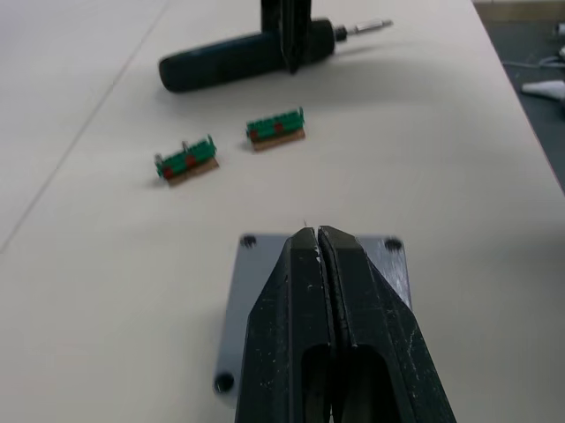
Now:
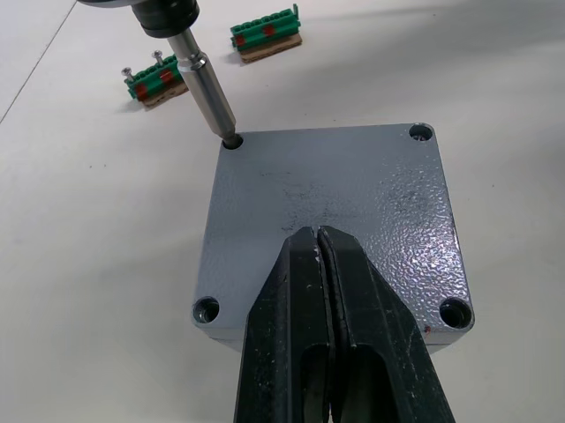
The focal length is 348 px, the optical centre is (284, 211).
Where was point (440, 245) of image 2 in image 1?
hidden
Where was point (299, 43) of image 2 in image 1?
[303, 137]
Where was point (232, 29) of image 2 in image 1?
[248, 125]
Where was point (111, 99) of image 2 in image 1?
[140, 174]
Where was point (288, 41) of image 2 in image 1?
[293, 135]
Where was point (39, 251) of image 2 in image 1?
[72, 309]
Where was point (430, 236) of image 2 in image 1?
hidden
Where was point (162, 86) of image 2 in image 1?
[186, 168]
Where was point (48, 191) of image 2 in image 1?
[83, 255]
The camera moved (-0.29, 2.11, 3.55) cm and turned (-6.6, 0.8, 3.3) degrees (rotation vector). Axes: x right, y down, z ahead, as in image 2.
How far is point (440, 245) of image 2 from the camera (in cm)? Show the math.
Match in image 1: hidden, so can't triangulate
Estimated depth: about 9.7 cm
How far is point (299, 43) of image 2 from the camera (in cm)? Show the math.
Match in image 1: (303, 137)
Lens distortion: small
Without the rotation = (303, 137) rotated by (6.6, -0.8, -3.3) degrees = (293, 93)
Disparity in y = 93 - 43 = 50 px
Pixels from centre = 93 - 211 = -118 px
Depth = (focal length * move down - pixels from centre * move ahead) / disparity = (348 * 2.11 - (-118) * 3.55) / 50 = (734.28 - (-418.9)) / 50 = 1153.18 / 50 = 23.1 cm
